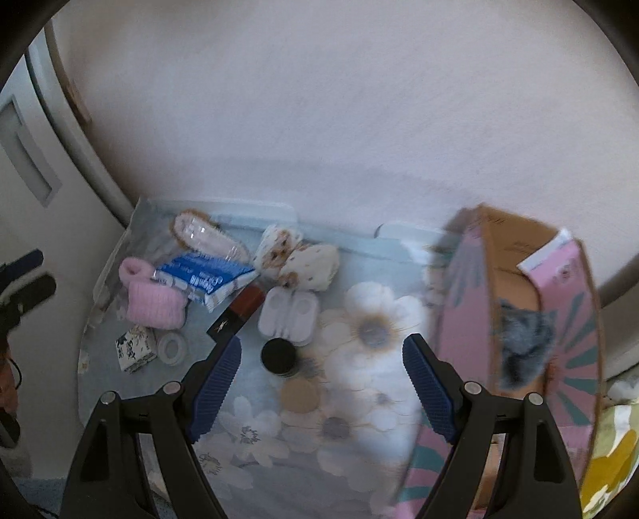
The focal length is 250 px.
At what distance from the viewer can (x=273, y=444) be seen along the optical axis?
0.184 meters

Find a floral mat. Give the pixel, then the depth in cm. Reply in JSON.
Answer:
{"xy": [360, 423], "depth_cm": 19.1}

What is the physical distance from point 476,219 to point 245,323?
25.3cm

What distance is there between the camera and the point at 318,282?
0.778 feet

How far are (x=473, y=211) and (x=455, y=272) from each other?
0.218ft

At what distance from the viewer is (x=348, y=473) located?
165mm

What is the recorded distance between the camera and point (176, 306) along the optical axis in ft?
0.778

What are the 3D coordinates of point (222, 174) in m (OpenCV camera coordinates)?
(-0.112, -0.111, 0.253)

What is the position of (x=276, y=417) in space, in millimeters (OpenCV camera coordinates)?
(-40, 138, 198)

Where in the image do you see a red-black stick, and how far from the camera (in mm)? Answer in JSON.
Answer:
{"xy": [235, 315], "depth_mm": 237}

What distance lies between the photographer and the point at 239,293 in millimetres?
248

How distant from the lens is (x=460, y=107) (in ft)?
0.430

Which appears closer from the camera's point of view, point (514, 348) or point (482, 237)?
point (514, 348)

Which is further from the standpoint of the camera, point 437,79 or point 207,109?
point 207,109

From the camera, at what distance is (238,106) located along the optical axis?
0.177 metres

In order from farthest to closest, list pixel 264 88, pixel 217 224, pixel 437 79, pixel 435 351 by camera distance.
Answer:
pixel 217 224, pixel 435 351, pixel 264 88, pixel 437 79

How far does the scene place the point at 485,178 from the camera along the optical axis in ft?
0.569

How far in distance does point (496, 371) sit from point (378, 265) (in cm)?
17.9

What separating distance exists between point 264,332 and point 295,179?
0.526 ft
